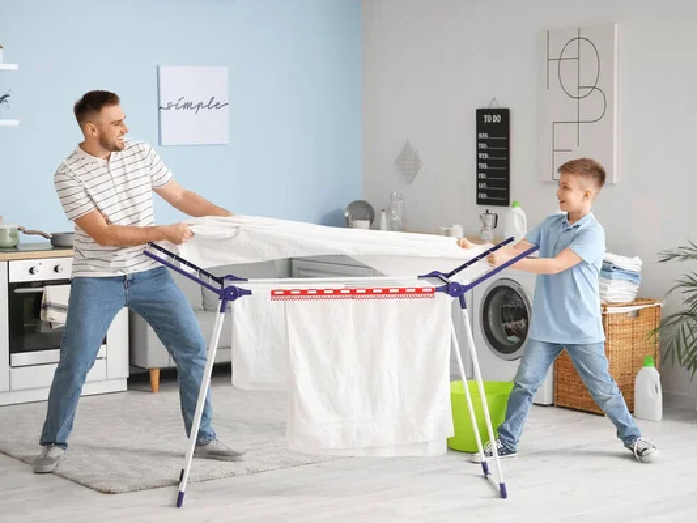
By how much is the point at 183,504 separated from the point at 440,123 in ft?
12.4

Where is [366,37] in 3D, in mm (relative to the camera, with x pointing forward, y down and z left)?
(7955, -1479, -121)

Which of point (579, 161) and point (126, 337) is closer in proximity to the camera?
point (579, 161)

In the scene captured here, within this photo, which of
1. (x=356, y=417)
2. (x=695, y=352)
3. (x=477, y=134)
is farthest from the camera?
(x=477, y=134)

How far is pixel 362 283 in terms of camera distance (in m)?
5.26

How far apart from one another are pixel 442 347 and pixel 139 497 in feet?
4.05

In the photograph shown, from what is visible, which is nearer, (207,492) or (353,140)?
(207,492)

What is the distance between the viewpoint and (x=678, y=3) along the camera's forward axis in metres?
5.95

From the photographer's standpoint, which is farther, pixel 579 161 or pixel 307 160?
pixel 307 160

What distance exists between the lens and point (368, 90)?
26.1 feet

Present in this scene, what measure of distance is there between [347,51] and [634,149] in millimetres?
2422

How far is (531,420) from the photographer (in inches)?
225

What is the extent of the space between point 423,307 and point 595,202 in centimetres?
257

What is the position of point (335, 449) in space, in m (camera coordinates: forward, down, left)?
(4.02, 0.63, 0.04)

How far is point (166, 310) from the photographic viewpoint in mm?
4684

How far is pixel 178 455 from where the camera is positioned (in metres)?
4.96

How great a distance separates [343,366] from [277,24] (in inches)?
159

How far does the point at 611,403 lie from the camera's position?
4.95 meters

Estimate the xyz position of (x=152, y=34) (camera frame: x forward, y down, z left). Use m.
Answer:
(7.05, -1.33, 1.15)

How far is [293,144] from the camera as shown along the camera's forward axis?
25.4ft

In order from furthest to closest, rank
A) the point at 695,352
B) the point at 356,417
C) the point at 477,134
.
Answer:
1. the point at 477,134
2. the point at 695,352
3. the point at 356,417

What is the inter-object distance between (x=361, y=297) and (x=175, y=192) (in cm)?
110

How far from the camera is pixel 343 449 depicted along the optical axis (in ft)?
13.2
